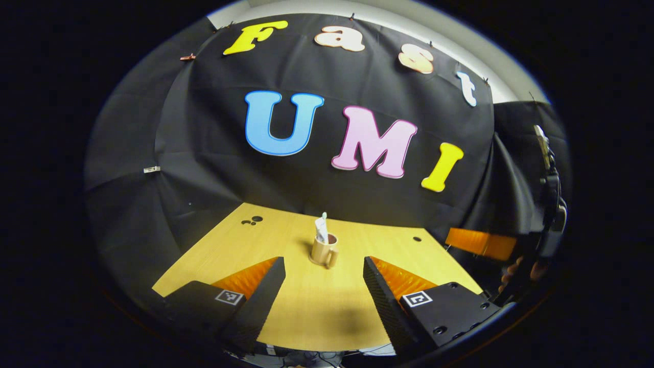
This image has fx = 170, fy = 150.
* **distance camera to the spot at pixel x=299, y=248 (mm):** 566
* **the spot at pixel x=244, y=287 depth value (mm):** 84
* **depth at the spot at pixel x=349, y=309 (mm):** 318
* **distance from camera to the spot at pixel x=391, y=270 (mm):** 115
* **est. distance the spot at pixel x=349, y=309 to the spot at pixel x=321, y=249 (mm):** 235
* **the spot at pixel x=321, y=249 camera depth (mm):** 486
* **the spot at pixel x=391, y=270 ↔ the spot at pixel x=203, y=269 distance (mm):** 498
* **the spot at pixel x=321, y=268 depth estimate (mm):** 483
